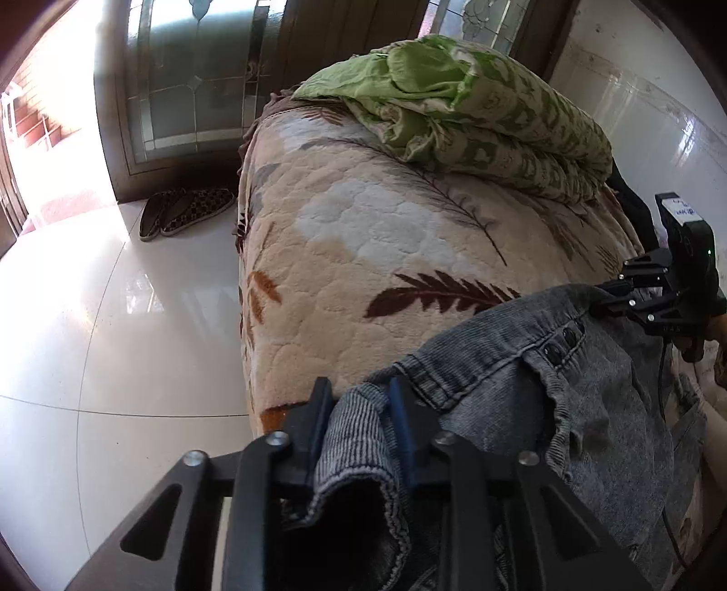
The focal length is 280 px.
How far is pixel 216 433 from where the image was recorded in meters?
0.443

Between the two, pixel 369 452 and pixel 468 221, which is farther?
pixel 468 221

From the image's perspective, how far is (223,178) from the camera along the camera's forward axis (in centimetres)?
85.8

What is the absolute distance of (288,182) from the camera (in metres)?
0.199

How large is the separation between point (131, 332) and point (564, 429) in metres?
0.748

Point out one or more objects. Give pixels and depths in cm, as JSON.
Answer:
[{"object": "pants", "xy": [523, 391], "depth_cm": 10.8}, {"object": "bed", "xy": [364, 237], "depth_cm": 16.3}]

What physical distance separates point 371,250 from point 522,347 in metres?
0.099

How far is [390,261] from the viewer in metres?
0.154

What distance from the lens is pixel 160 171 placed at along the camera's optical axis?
0.729 metres

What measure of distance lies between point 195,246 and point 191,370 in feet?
1.256

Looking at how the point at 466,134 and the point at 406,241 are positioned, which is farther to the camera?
the point at 466,134

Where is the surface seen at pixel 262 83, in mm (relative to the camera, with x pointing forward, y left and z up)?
(614, 301, 714)

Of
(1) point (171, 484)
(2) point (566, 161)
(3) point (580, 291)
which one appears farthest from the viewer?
(2) point (566, 161)

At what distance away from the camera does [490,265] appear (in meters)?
0.173

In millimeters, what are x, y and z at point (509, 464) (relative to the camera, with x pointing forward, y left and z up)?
(66, -46, -46)

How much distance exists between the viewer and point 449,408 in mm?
106

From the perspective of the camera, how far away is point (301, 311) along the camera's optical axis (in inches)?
5.33

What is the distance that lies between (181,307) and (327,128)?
53.5cm
